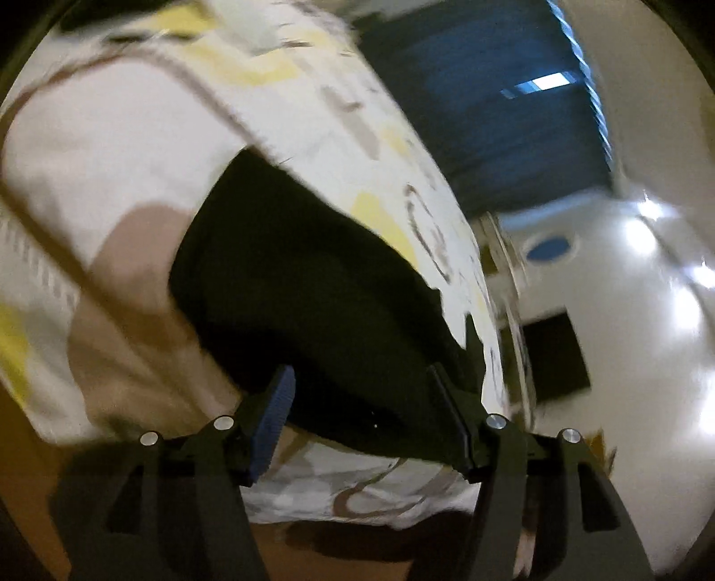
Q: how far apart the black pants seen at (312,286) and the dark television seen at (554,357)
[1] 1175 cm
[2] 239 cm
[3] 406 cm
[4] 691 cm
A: 2
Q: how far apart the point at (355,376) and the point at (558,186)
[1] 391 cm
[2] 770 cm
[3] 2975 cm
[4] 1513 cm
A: 1
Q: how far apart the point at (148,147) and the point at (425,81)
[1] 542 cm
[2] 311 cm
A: 2
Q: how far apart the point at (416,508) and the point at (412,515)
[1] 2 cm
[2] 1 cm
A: 1
